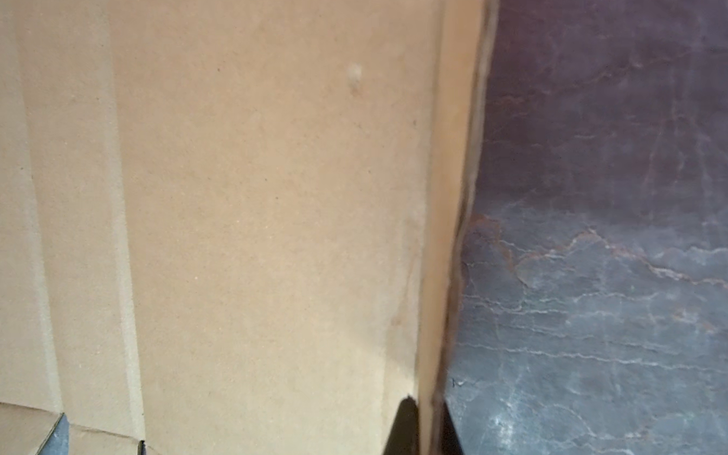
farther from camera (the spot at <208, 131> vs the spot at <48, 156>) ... The spot at <48, 156>
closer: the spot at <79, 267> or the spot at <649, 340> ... The spot at <649, 340>
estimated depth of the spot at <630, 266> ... 5.7 inches
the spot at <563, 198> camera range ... 5.8 inches
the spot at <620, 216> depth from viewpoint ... 5.6 inches
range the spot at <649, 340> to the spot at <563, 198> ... 2.8 inches
